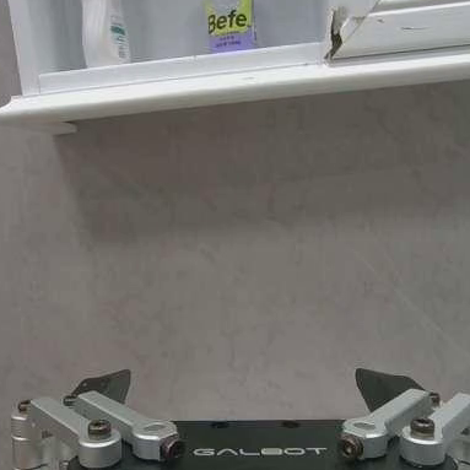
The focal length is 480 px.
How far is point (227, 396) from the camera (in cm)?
57.2
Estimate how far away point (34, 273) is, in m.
0.557
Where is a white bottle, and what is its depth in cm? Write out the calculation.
Pixel: (107, 47)
Opposite edges: (83, 17), (122, 13)
Span in the image = sqrt((122 - 83)^2 + (17 - 13)^2) = 39 px
Real span: about 3.5 cm
Depth = focal length * real span / span in the image = 480 * 3.5 / 39 = 43.1 cm
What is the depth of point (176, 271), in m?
0.545
